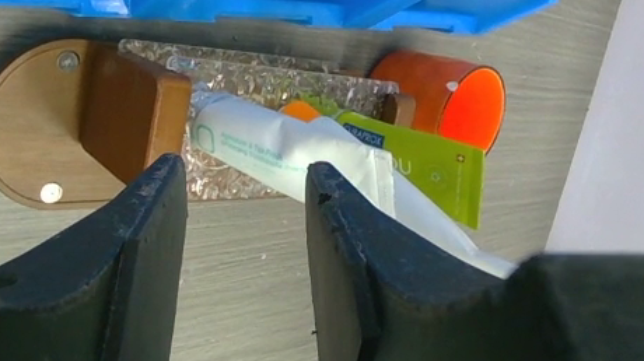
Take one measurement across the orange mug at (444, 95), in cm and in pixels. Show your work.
True span ≈ 11.4 cm
Edge pixels: (372, 73), (503, 113)
Span in pixels = sqrt((503 - 372)^2 + (113 - 73)^2) = 137 px
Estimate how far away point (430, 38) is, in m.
0.551
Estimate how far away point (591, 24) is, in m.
0.734
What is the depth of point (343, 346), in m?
0.083
